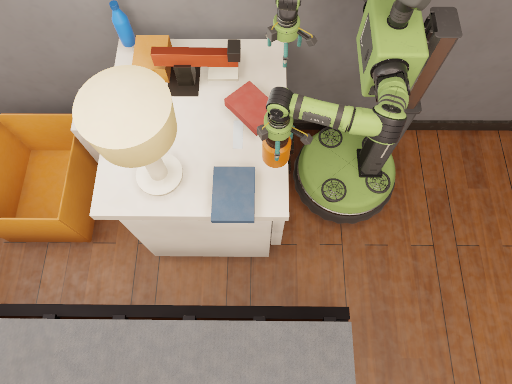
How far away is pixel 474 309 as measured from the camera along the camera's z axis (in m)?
2.246

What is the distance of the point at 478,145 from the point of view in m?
2.614

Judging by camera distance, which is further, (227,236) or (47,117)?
(47,117)

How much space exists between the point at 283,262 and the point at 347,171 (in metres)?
0.620

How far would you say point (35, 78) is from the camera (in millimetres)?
2234

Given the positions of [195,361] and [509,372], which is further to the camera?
[509,372]

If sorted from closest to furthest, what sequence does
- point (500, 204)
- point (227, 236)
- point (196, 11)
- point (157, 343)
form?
point (157, 343)
point (196, 11)
point (227, 236)
point (500, 204)

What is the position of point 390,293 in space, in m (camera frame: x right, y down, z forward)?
(0.736, 0.555, 2.281)

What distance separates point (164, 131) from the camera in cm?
118.0

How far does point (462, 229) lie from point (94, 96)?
6.955ft

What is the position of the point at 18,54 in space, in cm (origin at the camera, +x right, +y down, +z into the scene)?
(-117.1, -67.8, 205.7)

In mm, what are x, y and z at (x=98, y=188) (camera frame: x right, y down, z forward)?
(-606, -13, 1606)

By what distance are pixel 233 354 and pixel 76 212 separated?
1160mm

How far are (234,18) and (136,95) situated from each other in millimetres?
854

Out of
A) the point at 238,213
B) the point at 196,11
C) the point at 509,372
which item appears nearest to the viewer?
the point at 238,213

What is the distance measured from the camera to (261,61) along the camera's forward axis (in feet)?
5.982

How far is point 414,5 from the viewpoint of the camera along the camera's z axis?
3.733ft

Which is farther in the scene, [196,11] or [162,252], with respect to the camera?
[162,252]

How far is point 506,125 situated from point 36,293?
2947 millimetres

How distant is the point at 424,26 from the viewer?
1.392m

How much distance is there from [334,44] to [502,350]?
1783mm

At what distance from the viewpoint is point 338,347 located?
5.375 ft

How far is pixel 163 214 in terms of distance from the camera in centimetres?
156.5
